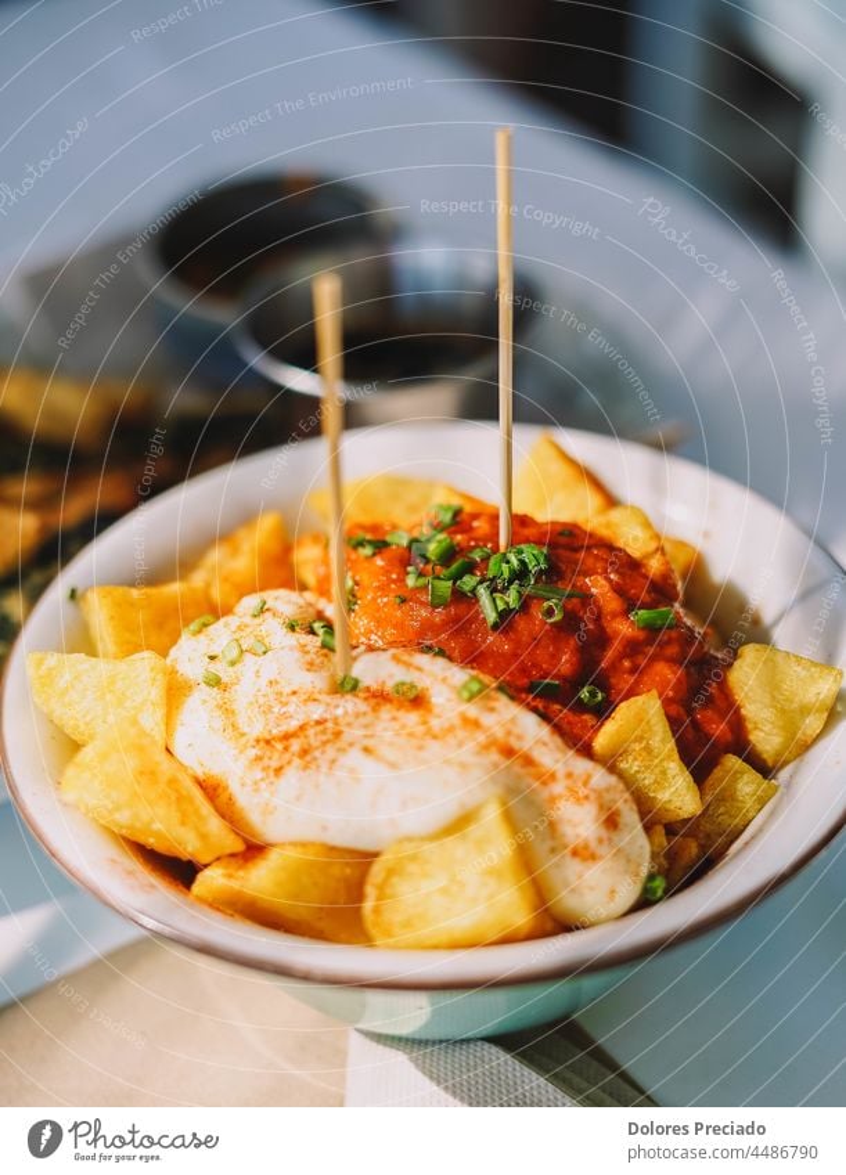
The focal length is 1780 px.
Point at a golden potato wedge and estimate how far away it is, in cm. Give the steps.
Pixel: (454, 887)
Opposite edges: (364, 903), (531, 876)
Apparent size = sqrt((531 - 364)^2 + (903 - 876)^2) = 169 px
True size ≈ 2.9 cm
Depth = focal length * true size / apparent size = 1780 * 2.9 / 169 = 30.5 cm
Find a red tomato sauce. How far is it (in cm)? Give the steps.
Pixel: (562, 641)
Opposite edges: (326, 570), (741, 720)
Apparent size = sqrt((741 - 326)^2 + (720 - 570)^2) = 441 px
True size ≈ 8.6 cm
Depth = focal length * true size / apparent size = 1780 * 8.6 / 441 = 34.7 cm
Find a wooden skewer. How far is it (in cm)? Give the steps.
Pixel: (504, 338)
Opposite edges: (504, 126), (504, 550)
Apparent size = 550 - 126 = 424 px
True size ≈ 7.7 cm
Depth = focal length * true size / apparent size = 1780 * 7.7 / 424 = 32.3 cm
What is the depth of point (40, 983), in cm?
35.3
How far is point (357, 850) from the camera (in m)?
0.32
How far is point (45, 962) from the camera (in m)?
0.36
